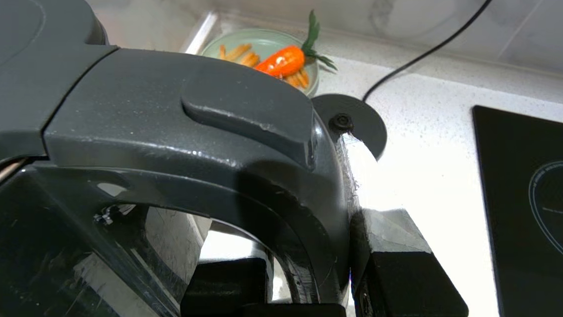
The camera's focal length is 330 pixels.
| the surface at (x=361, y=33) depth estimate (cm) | 55.8 |
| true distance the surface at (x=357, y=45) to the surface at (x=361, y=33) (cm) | 2.0 |
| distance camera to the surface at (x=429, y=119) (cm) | 53.3 |
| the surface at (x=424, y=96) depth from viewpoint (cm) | 56.3 |
